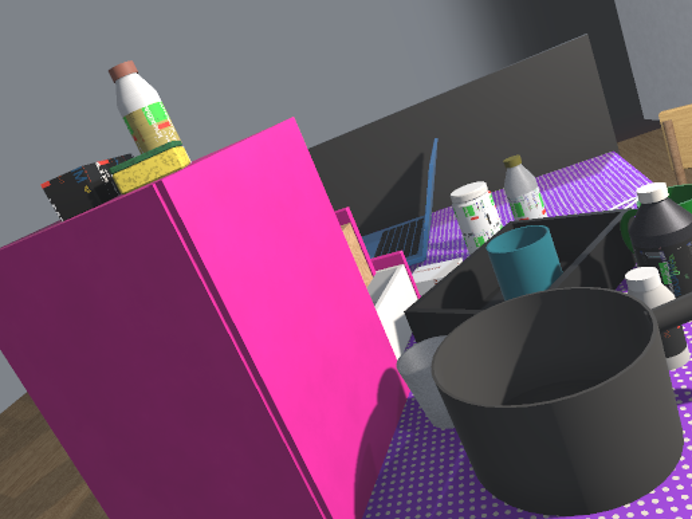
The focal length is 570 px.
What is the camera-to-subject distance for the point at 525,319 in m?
0.631

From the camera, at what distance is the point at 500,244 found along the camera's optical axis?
0.826 m

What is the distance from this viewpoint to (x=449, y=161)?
1.477 m

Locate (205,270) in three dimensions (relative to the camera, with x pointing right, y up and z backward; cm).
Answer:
(-11.3, -0.9, -45.6)

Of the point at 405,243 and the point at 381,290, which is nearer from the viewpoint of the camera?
the point at 381,290

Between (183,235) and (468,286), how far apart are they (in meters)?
0.551

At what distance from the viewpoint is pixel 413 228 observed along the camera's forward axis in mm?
1415

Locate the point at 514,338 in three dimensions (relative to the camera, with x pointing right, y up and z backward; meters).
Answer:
(0.186, -0.088, -0.638)

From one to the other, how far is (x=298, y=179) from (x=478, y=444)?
32.7 centimetres

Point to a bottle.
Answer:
(141, 109)

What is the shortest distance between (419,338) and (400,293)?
0.290 ft

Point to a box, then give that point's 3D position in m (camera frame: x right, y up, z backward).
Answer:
(83,188), at (-0.247, 0.067, -0.528)

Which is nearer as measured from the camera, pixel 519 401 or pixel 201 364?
pixel 201 364

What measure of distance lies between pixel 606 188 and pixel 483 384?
718 mm

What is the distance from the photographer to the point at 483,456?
1.670ft

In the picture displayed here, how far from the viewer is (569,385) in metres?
0.636

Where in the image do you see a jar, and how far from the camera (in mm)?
[475,213], 1016 mm

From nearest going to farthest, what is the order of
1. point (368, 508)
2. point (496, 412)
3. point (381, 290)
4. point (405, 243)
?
point (496, 412) → point (368, 508) → point (381, 290) → point (405, 243)

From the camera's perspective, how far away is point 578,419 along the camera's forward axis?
1.462 ft

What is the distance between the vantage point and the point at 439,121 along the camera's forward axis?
1446mm
